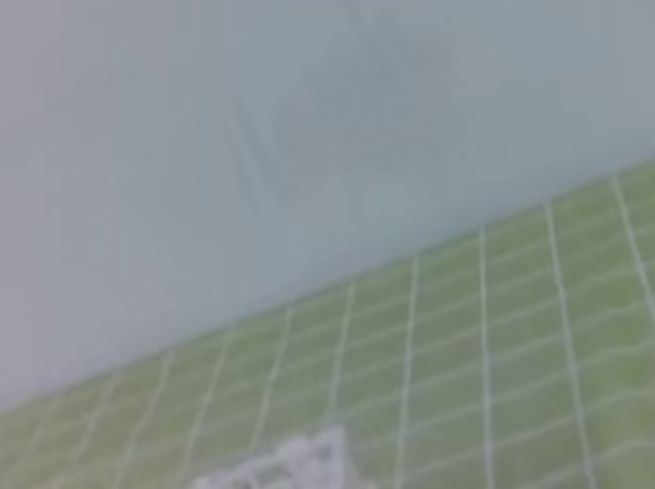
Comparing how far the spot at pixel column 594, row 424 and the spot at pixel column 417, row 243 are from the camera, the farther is the spot at pixel column 417, row 243.
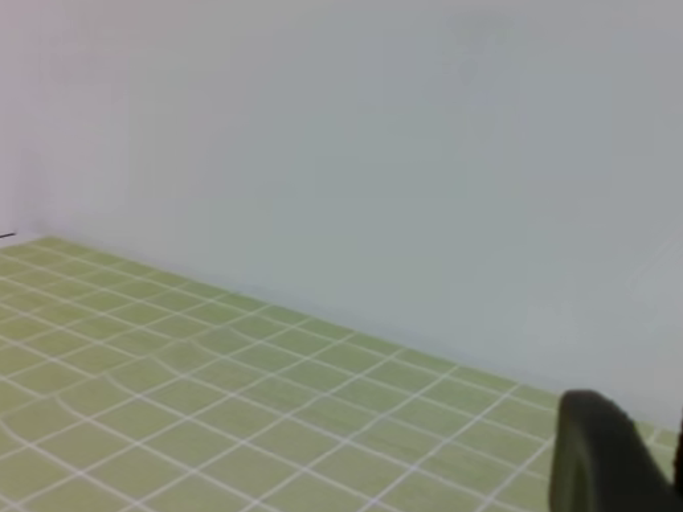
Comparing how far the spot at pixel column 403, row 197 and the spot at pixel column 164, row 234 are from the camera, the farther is the spot at pixel column 164, row 234.
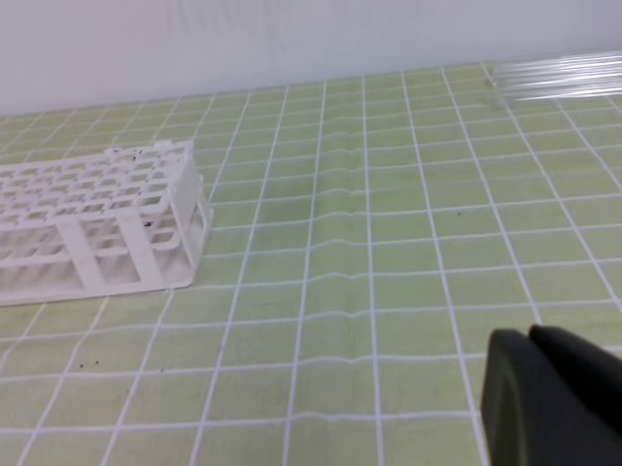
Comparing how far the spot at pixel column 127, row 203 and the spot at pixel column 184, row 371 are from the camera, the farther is the spot at pixel column 127, row 203.
